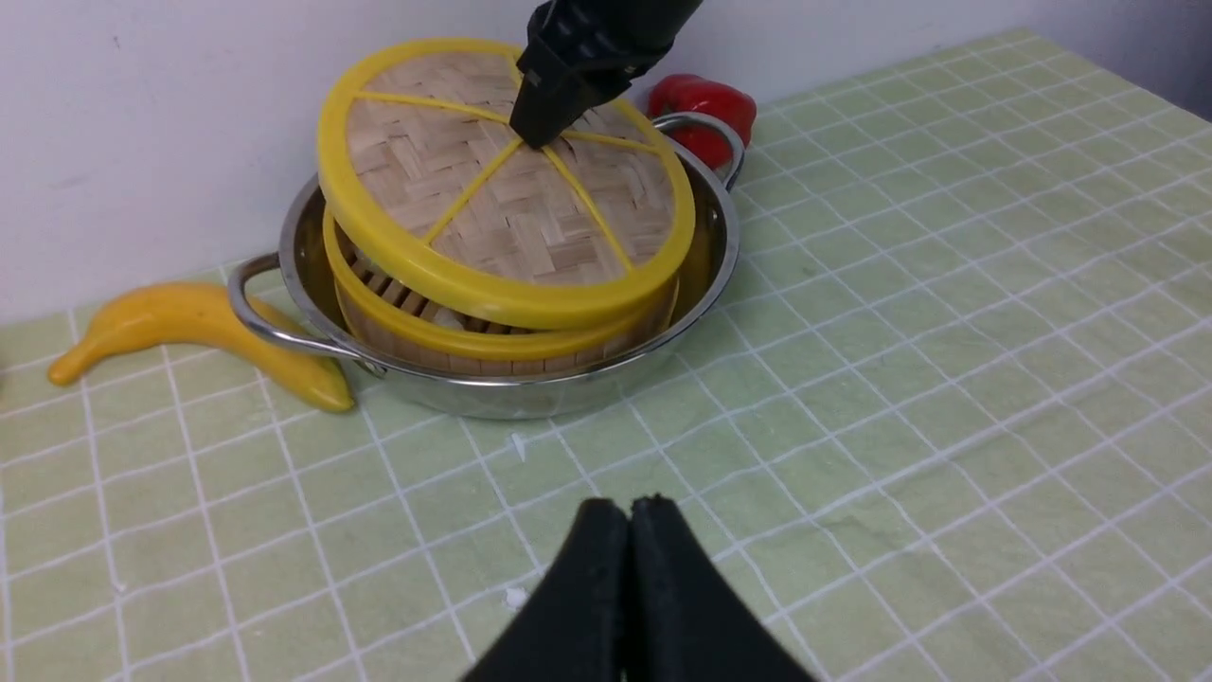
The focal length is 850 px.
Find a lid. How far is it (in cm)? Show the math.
Pixel: (527, 235)
Edges: (327, 102), (675, 272)
Size in pixels = √((675 − 327)² + (272 − 102)²) = 387 px
Actual size ≈ 20.7 cm
Depth = focal length × actual size ÷ size in pixels = 850 × 20.7 ÷ 387 = 45.5 cm
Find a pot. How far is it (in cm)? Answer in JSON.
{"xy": [582, 389], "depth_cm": 47.3}
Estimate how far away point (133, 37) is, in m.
0.470
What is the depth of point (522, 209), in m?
0.457
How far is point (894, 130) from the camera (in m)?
0.767
